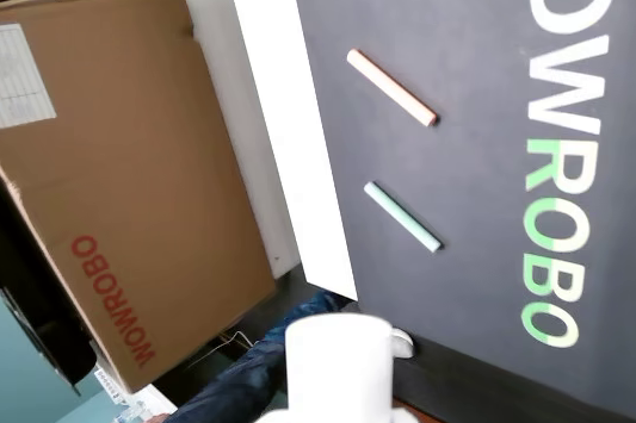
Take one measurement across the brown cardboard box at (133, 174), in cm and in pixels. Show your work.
Real size: about 21.3 cm
Endpoints: (20, 210), (230, 144)
Size in pixels = sqrt((230 - 20)^2 + (210 - 144)^2) = 220 px
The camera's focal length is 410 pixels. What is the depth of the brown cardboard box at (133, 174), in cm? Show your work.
Distance = focal length * real size / size in pixels = 410 * 21.3 / 220 = 39.7 cm
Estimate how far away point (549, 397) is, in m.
0.371
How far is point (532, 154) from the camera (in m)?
0.256
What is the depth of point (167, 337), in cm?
48.0
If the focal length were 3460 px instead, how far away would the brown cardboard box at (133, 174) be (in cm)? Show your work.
Distance = focal length * real size / size in pixels = 3460 * 21.3 / 220 = 335.0 cm
